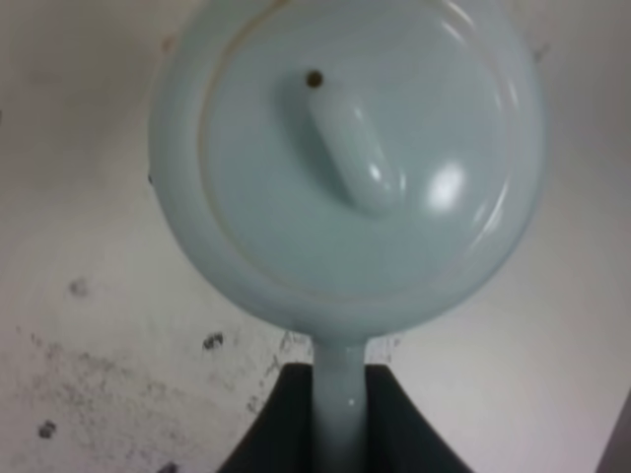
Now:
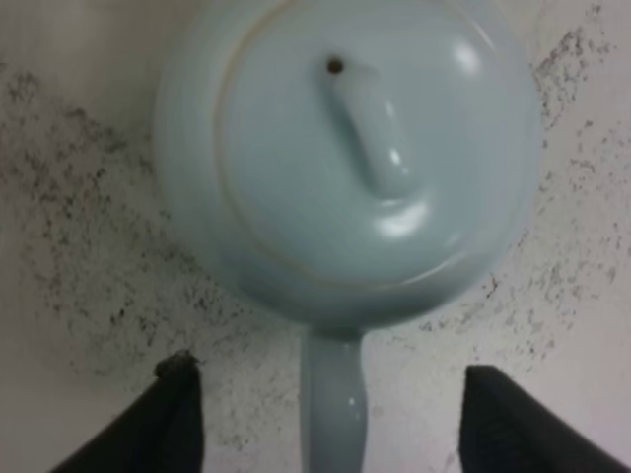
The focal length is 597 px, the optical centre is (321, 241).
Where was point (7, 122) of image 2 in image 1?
[50, 374]
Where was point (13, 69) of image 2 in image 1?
[47, 346]
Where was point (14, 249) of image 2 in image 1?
[69, 438]
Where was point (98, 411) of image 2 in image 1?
out of view
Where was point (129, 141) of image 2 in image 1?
[116, 365]
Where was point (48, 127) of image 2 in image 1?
[73, 370]
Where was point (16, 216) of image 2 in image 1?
[66, 420]
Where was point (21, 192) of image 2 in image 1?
[66, 408]
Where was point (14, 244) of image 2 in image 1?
[69, 435]
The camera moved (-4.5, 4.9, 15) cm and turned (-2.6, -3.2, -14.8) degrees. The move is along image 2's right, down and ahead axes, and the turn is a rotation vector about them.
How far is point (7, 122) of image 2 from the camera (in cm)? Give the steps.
Match in image 1: (50, 374)
Lens distortion: small
Corrected for the turn = (50, 374) rotated by (2.6, 3.2, 14.8) degrees = (70, 276)
Shift in y = 276 − 122 = 154 px
Pixels from centre = 276 − 241 = 35 px
Depth = (focal length × move down − pixels from centre × move ahead) / shift = (597 × 4.9 − 35 × 15) / 154 = (2925.3 − 525) / 154 = 2400.3 / 154 = 15.6 cm
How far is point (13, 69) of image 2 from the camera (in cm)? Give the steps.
Match in image 1: (47, 346)
Lens distortion: small
Corrected for the turn = (47, 346) rotated by (2.6, 3.2, 14.8) degrees = (74, 249)
Shift in y = 249 − 69 = 180 px
Pixels from centre = 249 − 241 = 8 px
Depth = (focal length × move down − pixels from centre × move ahead) / shift = (597 × 4.9 − 8 × 15) / 180 = (2925.3 − 120) / 180 = 2805.3 / 180 = 15.6 cm
